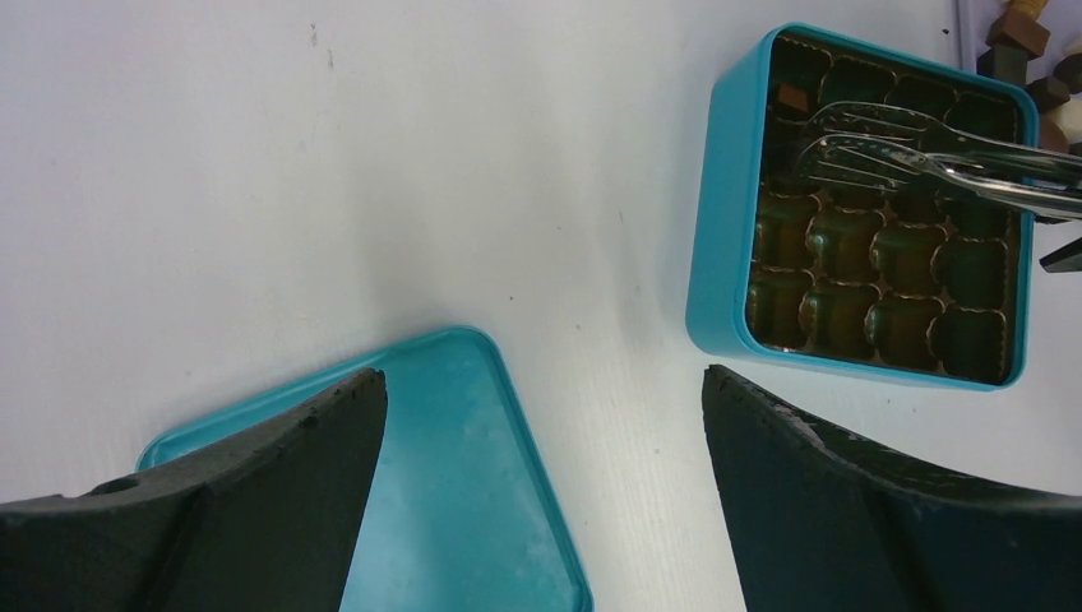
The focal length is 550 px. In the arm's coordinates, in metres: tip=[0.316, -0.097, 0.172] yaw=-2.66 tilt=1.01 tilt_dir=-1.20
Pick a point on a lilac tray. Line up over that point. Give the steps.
Lilac tray: at (975, 28)
Going straight down, the gripper lands at: (494, 374)
Error right in the picture ≈ 0.339 m
Error up in the picture ≈ 0.243 m
Picture right, in the arm's axes = (cos(yaw), sin(yaw)) = (cos(-2.66), sin(-2.66)) = (-0.886, -0.463)
Picture up, in the arm's axes = (-sin(yaw), cos(yaw)) = (0.463, -0.886)
Move = error right · picture right + error up · picture up = 0.339 · (-0.886, -0.463) + 0.243 · (0.463, -0.886) = (-0.188, -0.372) m
Target = tip + move = (0.316, -0.097) + (-0.188, -0.372) = (0.128, -0.469) m
Distance to move = √((-0.188)² + (-0.372)²) = 0.417 m
Lined up already (within 0.02 m)? 0.417 ≥ 0.02, so no
